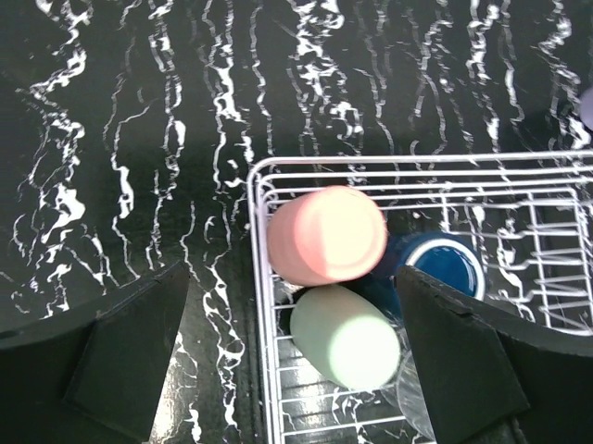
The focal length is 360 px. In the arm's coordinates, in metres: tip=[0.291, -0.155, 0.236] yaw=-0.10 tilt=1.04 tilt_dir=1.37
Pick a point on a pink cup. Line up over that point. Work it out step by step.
Pink cup: pixel (328, 233)
Where the gripper would land: (257, 279)
Gap right in the image ≈ 0.033 m
Gap up in the image ≈ 0.027 m
Image right, in the arm's axes = (cos(yaw), sin(yaw)) = (cos(-0.10), sin(-0.10)) = (0.995, -0.100)
Image up, in the arm's axes = (-sin(yaw), cos(yaw)) = (0.100, 0.995)
Move = gap right × image right + gap up × image up = 0.033 × (0.995, -0.100) + 0.027 × (0.100, 0.995) = (0.036, 0.024) m
Target = tip + move = (0.291, -0.155) + (0.036, 0.024) = (0.327, -0.131) m
Length of the move = √(0.036² + 0.024²) = 0.043 m
Already lined up (within 0.02 m)? 0.043 ≥ 0.02, so no
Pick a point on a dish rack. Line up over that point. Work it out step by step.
Dish rack: pixel (522, 205)
Where the gripper would land: (257, 279)
Gap right in the image ≈ 0.314 m
Gap up in the image ≈ 0.092 m
Image right, in the arm's axes = (cos(yaw), sin(yaw)) = (cos(-0.10), sin(-0.10)) = (0.995, -0.100)
Image up, in the arm's axes = (-sin(yaw), cos(yaw)) = (0.100, 0.995)
Move = gap right × image right + gap up × image up = 0.314 × (0.995, -0.100) + 0.092 × (0.100, 0.995) = (0.322, 0.060) m
Target = tip + move = (0.291, -0.155) + (0.322, 0.060) = (0.613, -0.095) m
Length of the move = √(0.322² + 0.060²) = 0.328 m
Already lined up (within 0.02 m)? 0.328 ≥ 0.02, so no
